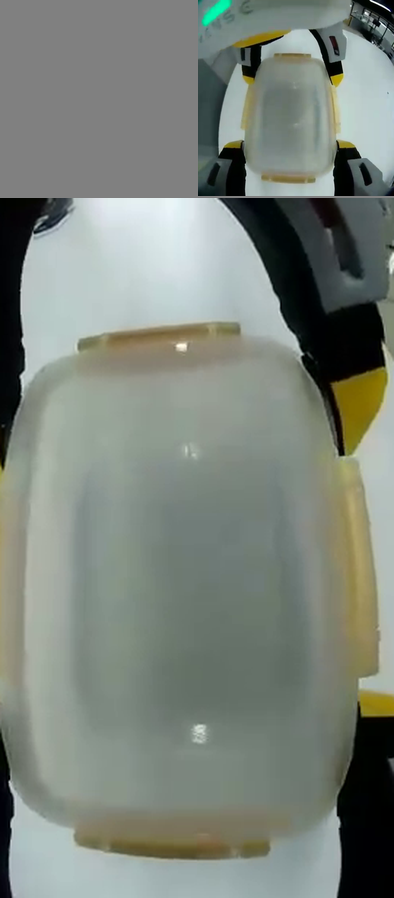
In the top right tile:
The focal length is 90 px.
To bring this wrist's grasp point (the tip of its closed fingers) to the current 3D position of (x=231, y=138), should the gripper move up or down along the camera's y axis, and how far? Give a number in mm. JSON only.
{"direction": "down", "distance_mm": 29}

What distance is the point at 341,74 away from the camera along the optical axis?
0.330ft

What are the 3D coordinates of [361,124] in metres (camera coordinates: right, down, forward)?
(0.161, 0.061, 0.159)

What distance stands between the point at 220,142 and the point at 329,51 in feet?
0.877

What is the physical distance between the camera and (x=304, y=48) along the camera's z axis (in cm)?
24.7

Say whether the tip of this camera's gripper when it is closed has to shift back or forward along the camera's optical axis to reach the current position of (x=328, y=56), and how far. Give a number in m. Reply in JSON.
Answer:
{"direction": "back", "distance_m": 0.045}

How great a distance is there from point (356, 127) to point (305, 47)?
27.2 centimetres

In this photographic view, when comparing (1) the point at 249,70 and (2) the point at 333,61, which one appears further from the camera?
(1) the point at 249,70

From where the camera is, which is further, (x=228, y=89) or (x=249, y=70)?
(x=228, y=89)

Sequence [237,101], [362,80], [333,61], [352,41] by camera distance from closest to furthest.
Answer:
[333,61], [237,101], [362,80], [352,41]

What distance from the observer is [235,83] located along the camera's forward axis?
188mm

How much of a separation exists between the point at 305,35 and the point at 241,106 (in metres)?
0.348

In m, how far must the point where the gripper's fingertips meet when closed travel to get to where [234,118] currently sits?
0.141

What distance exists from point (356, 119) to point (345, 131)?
0.143 ft

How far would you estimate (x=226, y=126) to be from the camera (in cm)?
14.5

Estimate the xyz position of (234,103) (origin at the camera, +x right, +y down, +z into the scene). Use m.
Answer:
(-0.145, 0.011, 0.168)

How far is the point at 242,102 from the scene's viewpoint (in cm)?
16.9

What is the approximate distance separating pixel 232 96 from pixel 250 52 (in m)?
0.148

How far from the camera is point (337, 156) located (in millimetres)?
68

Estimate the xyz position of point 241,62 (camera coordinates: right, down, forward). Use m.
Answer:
(-0.073, -0.050, 0.094)

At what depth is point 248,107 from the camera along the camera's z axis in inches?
3.82

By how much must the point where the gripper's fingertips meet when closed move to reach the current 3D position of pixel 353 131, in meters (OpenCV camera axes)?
(0.131, 0.013, 0.026)

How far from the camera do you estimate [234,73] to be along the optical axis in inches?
7.99

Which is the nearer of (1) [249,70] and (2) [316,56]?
(1) [249,70]

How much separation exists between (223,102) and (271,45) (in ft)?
0.766

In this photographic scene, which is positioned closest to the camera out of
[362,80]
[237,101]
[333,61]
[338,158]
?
[338,158]

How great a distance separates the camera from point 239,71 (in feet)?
0.673
